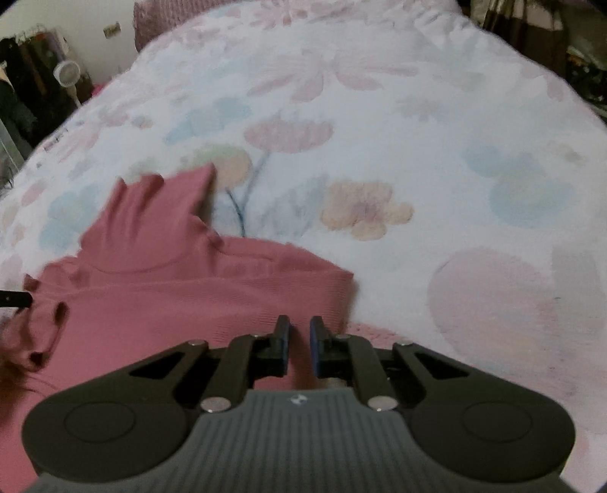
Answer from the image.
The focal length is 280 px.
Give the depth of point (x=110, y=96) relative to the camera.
82.8 centimetres
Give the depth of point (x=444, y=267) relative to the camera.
18.0 centimetres
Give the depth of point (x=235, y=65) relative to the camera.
57.2 centimetres
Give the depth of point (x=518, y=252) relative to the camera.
16.9 centimetres
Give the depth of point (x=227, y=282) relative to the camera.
19.9 centimetres
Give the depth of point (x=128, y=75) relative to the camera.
100.6 centimetres
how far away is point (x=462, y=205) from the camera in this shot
20.6 centimetres
